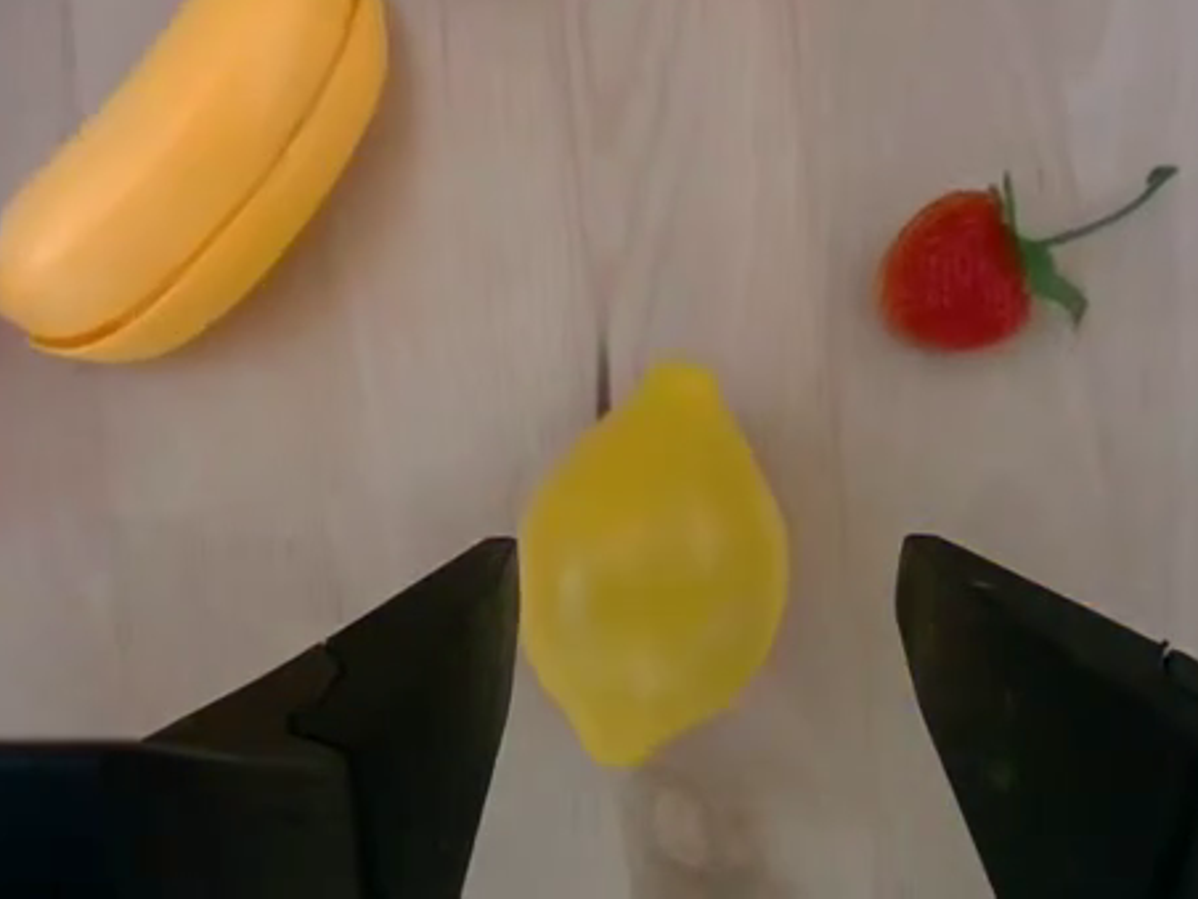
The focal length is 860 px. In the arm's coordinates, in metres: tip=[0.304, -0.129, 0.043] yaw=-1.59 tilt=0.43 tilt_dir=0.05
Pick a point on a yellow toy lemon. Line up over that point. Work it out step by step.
Yellow toy lemon: pixel (650, 560)
Spot straight below the gripper: (685, 575)
Gap right in the image ≈ -0.005 m
Gap up in the image ≈ 0.002 m
Image right, in the arm's axes = (cos(yaw), sin(yaw)) = (cos(-1.59), sin(-1.59)) = (-0.019, -1.000)
Image up, in the arm's axes = (-sin(yaw), cos(yaw)) = (1.000, -0.019)
Move = gap right · image right + gap up · image up = -0.005 · (-0.019, -1.000) + 0.002 · (1.000, -0.019) = (0.002, 0.005) m
New position = tip + move = (0.304, -0.129) + (0.002, 0.005) = (0.306, -0.124) m
Distance to move = √(0.002² + 0.005²) = 0.005 m
Lined up before moving (within 0.02 m)? 0.005 < 0.02, so yes
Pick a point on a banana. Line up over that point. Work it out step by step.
Banana: pixel (192, 144)
Spot straight below the gripper: (685, 575)
Gap right in the image ≈ -0.075 m
Gap up in the image ≈ 0.066 m
Image right, in the arm's axes = (cos(yaw), sin(yaw)) = (cos(-1.59), sin(-1.59)) = (-0.019, -1.000)
Image up, in the arm's axes = (-sin(yaw), cos(yaw)) = (1.000, -0.019)
Move = gap right · image right + gap up · image up = -0.075 · (-0.019, -1.000) + 0.066 · (1.000, -0.019) = (0.067, 0.074) m
New position = tip + move = (0.304, -0.129) + (0.067, 0.074) = (0.371, -0.055) m
Distance to move = √(0.067² + 0.074²) = 0.100 m
Lined up before moving (within 0.02 m)? 0.100 ≥ 0.02, so no
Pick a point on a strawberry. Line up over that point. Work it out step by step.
Strawberry: pixel (960, 269)
Spot straight below the gripper: (685, 575)
Gap right in the image ≈ 0.046 m
Gap up in the image ≈ 0.048 m
Image right, in the arm's axes = (cos(yaw), sin(yaw)) = (cos(-1.59), sin(-1.59)) = (-0.019, -1.000)
Image up, in the arm's axes = (-sin(yaw), cos(yaw)) = (1.000, -0.019)
Move = gap right · image right + gap up · image up = 0.046 · (-0.019, -1.000) + 0.048 · (1.000, -0.019) = (0.047, -0.047) m
New position = tip + move = (0.304, -0.129) + (0.047, -0.047) = (0.351, -0.176) m
Distance to move = √(0.047² + (-0.047)²) = 0.066 m
Lined up before moving (within 0.02 m)? 0.066 ≥ 0.02, so no
